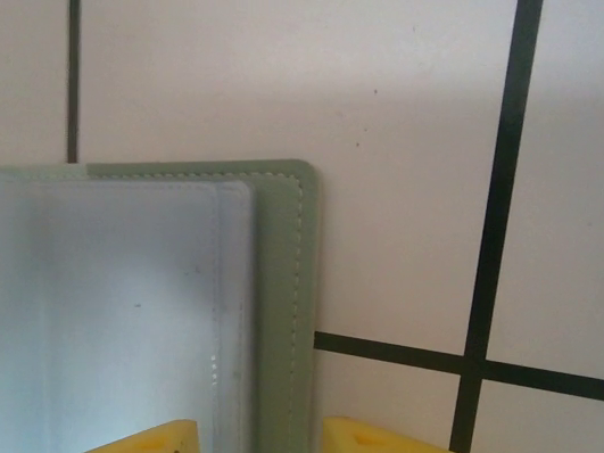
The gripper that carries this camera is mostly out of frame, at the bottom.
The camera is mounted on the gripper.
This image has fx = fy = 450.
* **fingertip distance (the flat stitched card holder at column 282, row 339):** 0.022m
